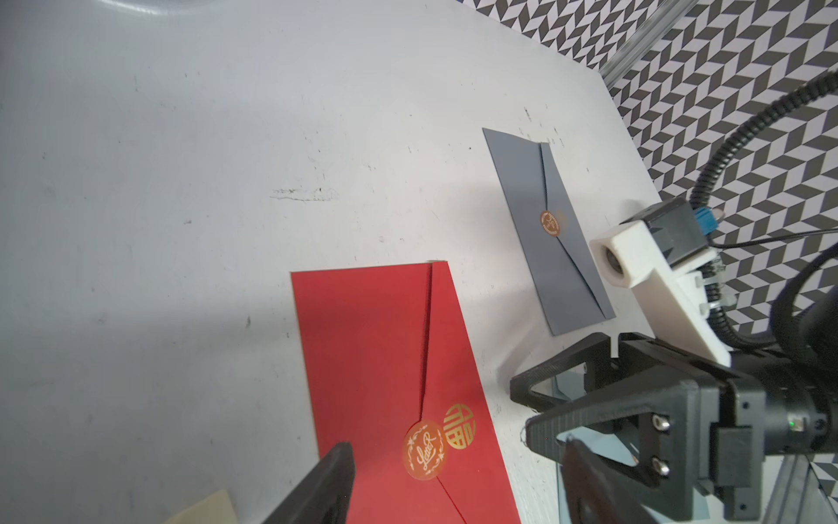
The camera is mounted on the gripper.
Does the round orange seal @ [423, 450] fit in 69 millimeters of space side to side? Reply YES or NO.
Answer:
YES.
What's the camera depth reading for the round orange seal @ [423, 450] (mm)? Number only.
Answer:
183
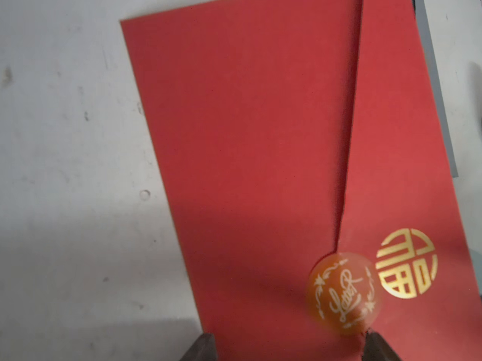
What's the camera depth reading for the round orange seal @ [344, 300] (mm)? Number only.
Answer:
99
